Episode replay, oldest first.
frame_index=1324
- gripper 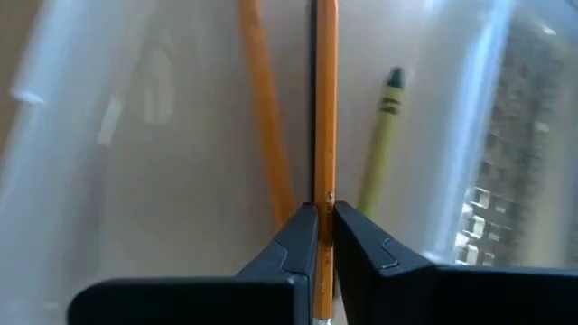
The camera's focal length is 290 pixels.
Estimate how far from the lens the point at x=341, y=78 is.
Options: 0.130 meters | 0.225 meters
0.130 meters
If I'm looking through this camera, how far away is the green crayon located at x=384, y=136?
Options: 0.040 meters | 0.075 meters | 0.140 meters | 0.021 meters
0.140 meters
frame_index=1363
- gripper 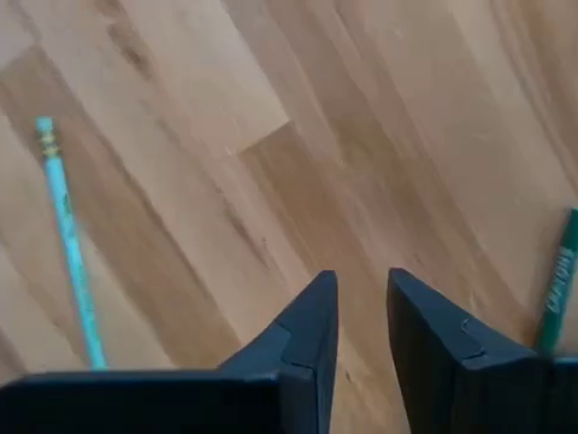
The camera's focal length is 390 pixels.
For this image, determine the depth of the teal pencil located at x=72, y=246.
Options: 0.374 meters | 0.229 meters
0.229 meters
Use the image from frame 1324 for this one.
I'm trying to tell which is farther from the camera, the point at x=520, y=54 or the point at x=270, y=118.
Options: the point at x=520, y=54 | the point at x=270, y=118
the point at x=520, y=54
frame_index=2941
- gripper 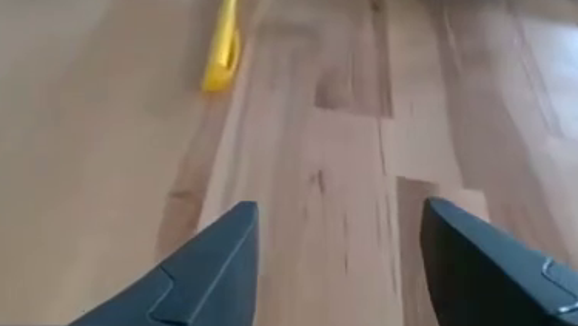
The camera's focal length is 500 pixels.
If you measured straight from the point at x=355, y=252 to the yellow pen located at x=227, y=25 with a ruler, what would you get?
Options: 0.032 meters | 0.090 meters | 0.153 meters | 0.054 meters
0.153 meters
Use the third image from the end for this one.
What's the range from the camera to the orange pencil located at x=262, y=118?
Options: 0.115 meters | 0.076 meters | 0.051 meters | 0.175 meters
0.115 meters
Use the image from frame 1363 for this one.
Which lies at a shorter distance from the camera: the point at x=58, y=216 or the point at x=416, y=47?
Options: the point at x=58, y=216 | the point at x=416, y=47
the point at x=416, y=47
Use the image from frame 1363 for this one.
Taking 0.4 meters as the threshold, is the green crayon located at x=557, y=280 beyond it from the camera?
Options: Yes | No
No
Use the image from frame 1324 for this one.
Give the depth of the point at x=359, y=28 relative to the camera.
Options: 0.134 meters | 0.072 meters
0.134 meters
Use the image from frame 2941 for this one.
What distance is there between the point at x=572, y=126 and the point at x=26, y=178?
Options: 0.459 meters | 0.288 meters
0.288 meters
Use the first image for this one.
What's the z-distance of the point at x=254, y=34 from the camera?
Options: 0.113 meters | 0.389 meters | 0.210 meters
0.113 meters
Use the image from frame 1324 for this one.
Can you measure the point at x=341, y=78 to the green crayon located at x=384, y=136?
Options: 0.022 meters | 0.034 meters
0.034 meters
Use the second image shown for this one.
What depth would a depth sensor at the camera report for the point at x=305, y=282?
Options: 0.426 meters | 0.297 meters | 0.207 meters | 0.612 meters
0.207 meters
